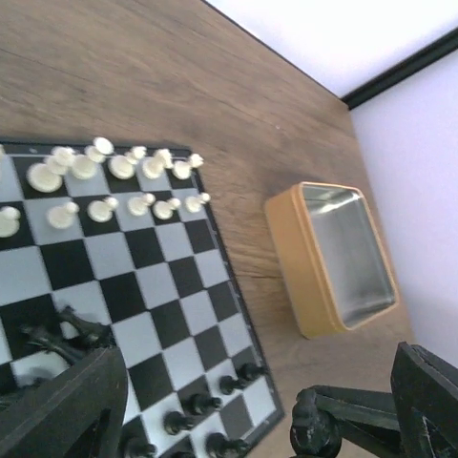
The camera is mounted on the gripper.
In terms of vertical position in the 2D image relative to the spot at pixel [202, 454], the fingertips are further up.
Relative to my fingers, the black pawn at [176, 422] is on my left.
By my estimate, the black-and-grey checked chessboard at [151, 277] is 30cm from the camera.
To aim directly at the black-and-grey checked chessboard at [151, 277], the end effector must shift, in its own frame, down.
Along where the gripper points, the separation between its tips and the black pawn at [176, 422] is 11cm.
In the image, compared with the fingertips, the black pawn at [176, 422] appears lower.
